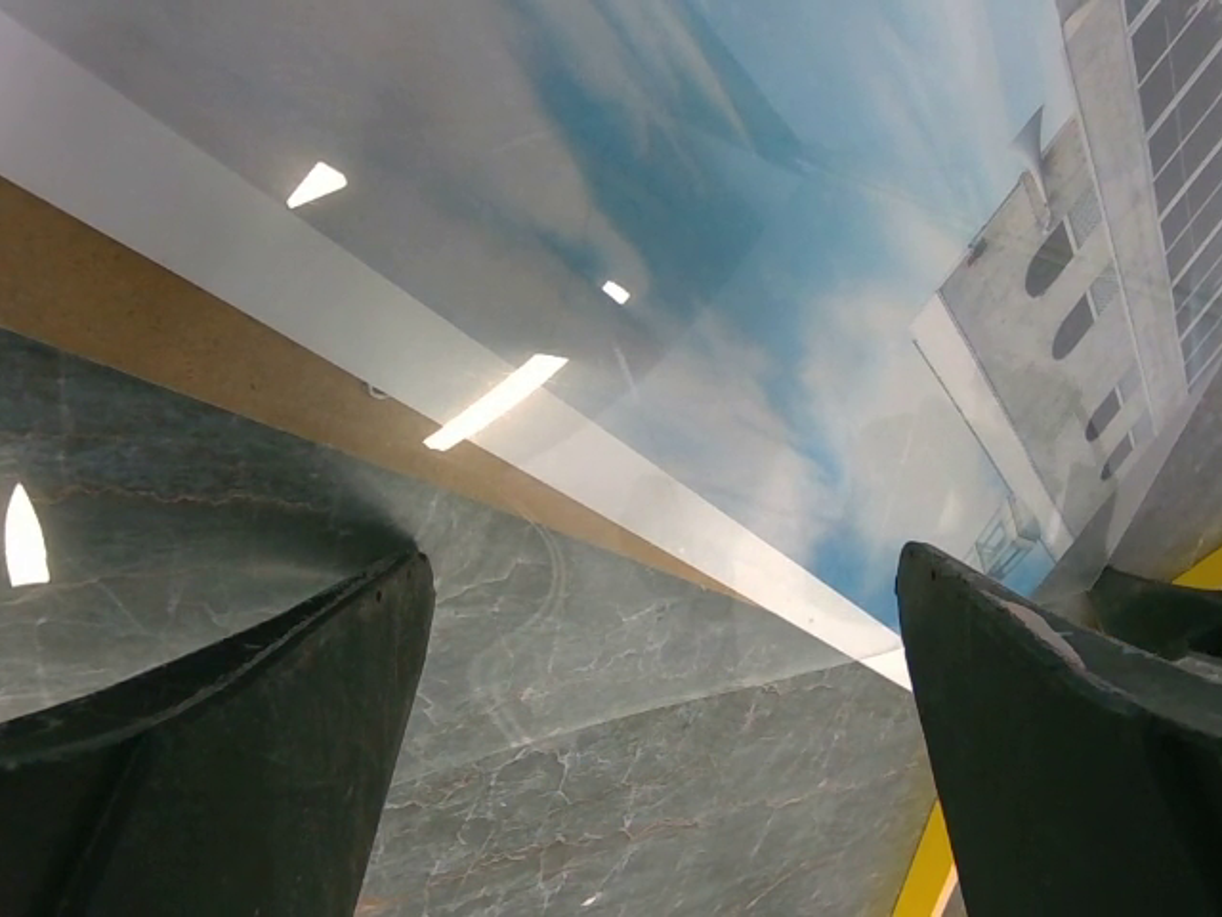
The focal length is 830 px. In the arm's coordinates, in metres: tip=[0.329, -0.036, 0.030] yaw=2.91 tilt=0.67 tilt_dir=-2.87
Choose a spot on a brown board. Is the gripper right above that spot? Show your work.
Brown board: at (73, 287)
Where the gripper would land: (588, 502)
Gap right in the image: about -0.069 m
Gap up in the image: about 0.062 m
Image right, in the arm's axes = (cos(yaw), sin(yaw)) = (cos(2.91), sin(2.91)) = (-0.973, 0.230)
Image up, in the arm's axes = (-sin(yaw), cos(yaw)) = (-0.230, -0.973)
Move = gap right * image right + gap up * image up = -0.069 * (-0.973, 0.230) + 0.062 * (-0.230, -0.973) = (0.053, -0.076) m
New position = tip + move = (0.329, -0.036) + (0.053, -0.076) = (0.382, -0.112) m
Distance to move = sqrt(0.053^2 + (-0.076)^2) = 0.093 m
Lined up (within 0.02 m)? 0.093 >= 0.02, so no
